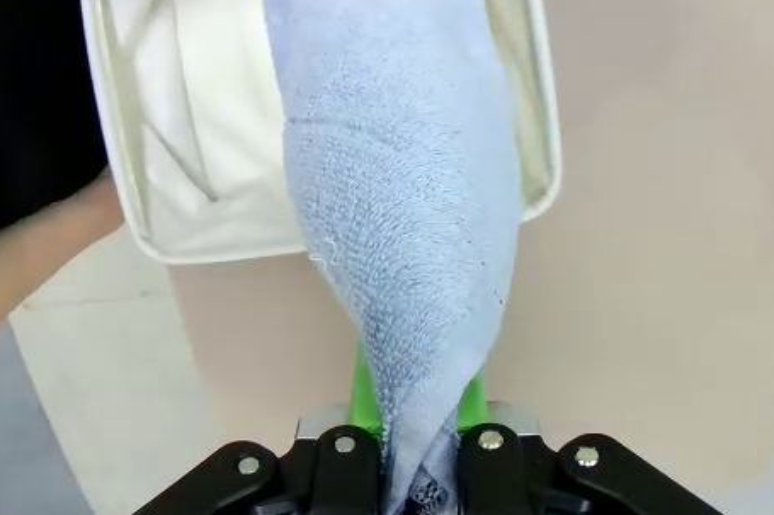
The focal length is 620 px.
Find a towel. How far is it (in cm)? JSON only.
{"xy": [400, 194], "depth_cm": 13.8}
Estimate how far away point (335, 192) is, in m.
0.14
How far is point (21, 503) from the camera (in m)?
1.78
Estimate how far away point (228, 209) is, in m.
0.44
